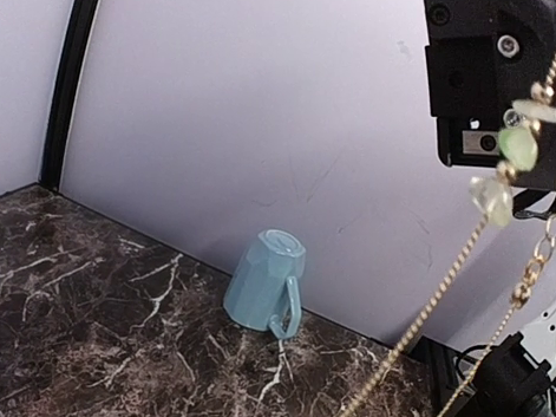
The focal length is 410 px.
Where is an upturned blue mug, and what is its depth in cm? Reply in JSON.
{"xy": [267, 280], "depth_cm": 47.0}
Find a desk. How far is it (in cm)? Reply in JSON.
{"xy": [96, 318], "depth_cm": 42.9}
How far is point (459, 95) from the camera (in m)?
0.115
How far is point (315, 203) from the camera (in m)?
0.584
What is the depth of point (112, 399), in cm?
34.5
